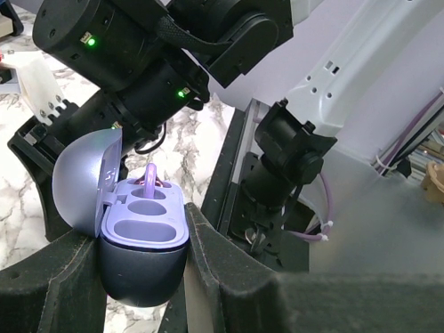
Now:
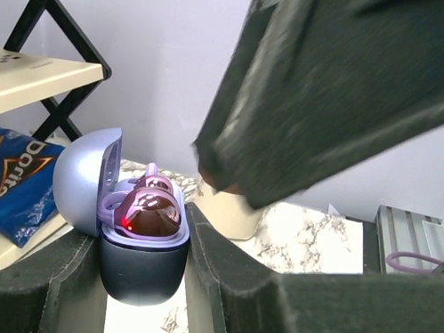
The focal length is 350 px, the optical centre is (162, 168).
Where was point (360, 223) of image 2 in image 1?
[233, 108]
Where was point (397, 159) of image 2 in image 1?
[272, 60]
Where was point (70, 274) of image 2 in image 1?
on the gripper
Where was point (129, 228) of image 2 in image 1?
moved
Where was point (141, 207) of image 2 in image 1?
moved
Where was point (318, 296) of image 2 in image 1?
on the gripper
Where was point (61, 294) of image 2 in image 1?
on the gripper
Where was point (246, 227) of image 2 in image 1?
hidden
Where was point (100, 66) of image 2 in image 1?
out of view
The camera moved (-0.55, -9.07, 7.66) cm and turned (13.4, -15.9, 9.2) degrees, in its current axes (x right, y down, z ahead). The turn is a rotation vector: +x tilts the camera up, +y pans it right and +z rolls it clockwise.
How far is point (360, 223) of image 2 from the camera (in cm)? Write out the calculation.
Match in image 1: (233, 108)
Lens distortion: small
With the camera's turn undone = (233, 108) rotated by (-13.4, 15.9, -9.2) degrees = (336, 169)
Shift in y = 169 - 223 = -54 px
Pixels from centre = 169 - 168 = 1 px
Depth = (focal length * move down - pixels from centre * move ahead) / shift = (350 * (-9.07) - 1 * 7.66) / (-54) = (-3174.5 - 7.66) / (-54) = -3182.16 / (-54) = 58.9 cm
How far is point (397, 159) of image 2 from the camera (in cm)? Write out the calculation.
Match in image 1: (272, 60)
Lens distortion: small
With the camera's turn undone = (272, 60) rotated by (-13.4, 15.9, -9.2) degrees = (368, 112)
Shift in y = 112 - 159 = -47 px
Pixels from centre = 112 - 168 = -56 px
Depth = (focal length * move down - pixels from centre * move ahead) / shift = (350 * (-9.07) - (-56) * 7.66) / (-47) = (-3174.5 - (-428.96)) / (-47) = -2745.54 / (-47) = 58.4 cm
